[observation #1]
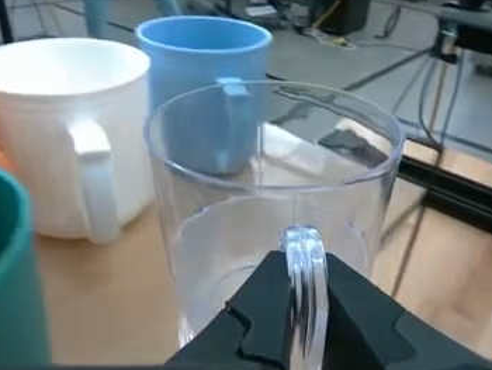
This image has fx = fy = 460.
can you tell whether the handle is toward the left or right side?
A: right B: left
B

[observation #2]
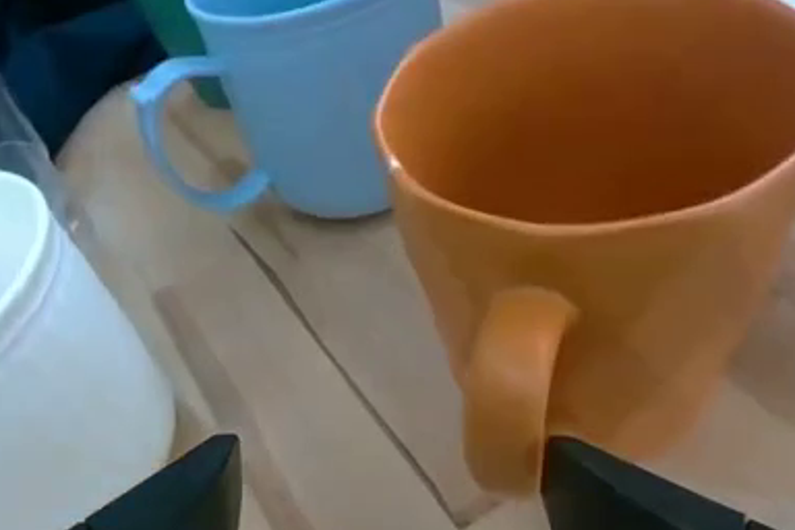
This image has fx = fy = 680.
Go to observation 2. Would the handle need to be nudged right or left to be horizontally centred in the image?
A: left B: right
A

